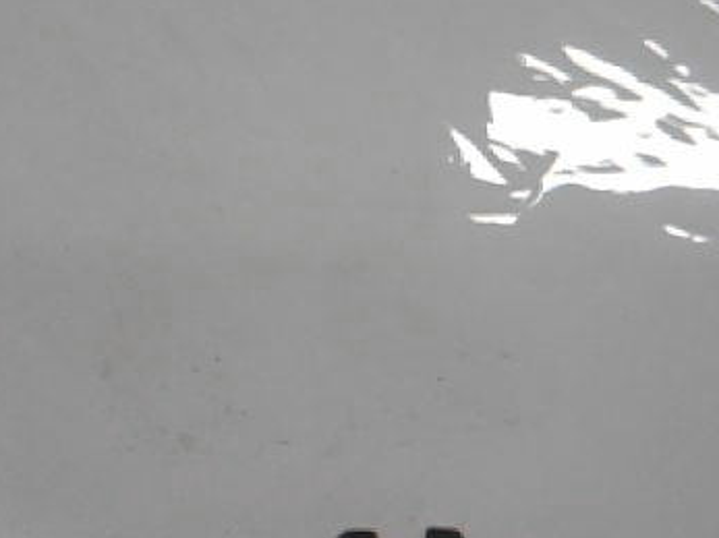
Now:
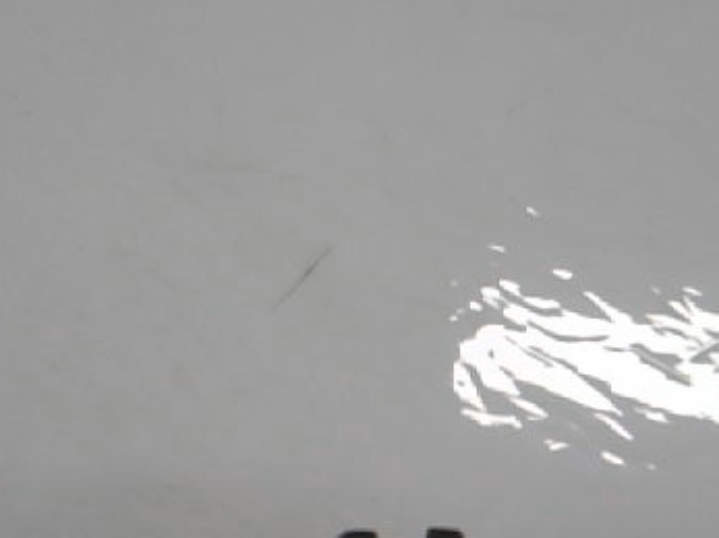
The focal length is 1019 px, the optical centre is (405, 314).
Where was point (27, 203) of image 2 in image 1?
out of view
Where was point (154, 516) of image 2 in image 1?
[144, 183]
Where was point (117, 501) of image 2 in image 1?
[101, 166]
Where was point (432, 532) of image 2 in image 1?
on the gripper
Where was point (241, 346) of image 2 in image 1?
out of view
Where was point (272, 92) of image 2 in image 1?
out of view
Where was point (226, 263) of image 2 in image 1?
out of view
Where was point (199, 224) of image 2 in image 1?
out of view
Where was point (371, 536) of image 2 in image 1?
on the gripper
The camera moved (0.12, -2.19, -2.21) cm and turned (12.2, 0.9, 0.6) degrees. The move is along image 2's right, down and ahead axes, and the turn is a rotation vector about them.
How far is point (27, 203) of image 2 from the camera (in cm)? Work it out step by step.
In image 1: out of view, so can't triangulate
Estimated depth ≈ 20.8 cm
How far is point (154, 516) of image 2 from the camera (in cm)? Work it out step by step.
In image 1: (144, 183)
Lens distortion: small
With the camera's turn undone = (144, 183) rotated by (-12.2, -0.9, -0.6) degrees = (128, 404)
Shift in y = 404 - 516 = -112 px
Pixels from centre = 404 - 314 = 90 px
Depth = (focal length · move down - pixels from centre · move ahead) / shift = (1019 · (-2.19) - 90 · (-2.21)) / (-112) = (-2231.61 - (-198.9)) / (-112) = -2032.71 / (-112) = 18.1 cm
